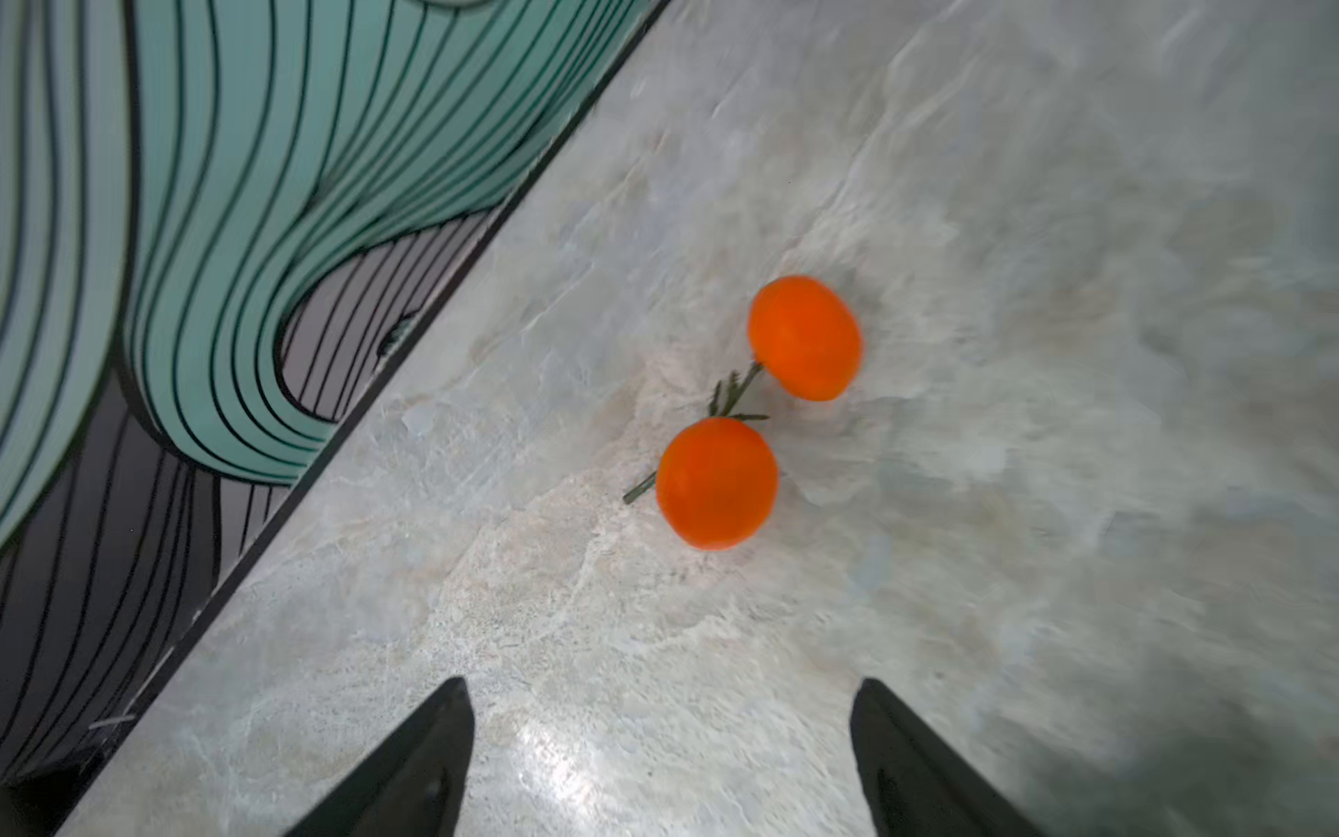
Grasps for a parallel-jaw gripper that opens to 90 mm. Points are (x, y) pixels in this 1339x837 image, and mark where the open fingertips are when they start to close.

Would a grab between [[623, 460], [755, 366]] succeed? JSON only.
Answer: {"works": false, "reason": "slips"}

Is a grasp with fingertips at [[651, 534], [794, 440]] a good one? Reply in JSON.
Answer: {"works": true}

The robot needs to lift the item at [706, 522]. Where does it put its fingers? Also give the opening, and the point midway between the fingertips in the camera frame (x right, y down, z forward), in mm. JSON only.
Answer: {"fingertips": [[655, 541], [787, 432]], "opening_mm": 65, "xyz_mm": [23, 22, 182]}

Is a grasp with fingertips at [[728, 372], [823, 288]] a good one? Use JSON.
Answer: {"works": true}

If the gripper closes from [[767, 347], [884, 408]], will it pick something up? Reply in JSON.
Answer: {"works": false, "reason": "finger_hits_object"}

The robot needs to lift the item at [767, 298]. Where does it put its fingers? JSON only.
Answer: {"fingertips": [[752, 411], [846, 301]]}

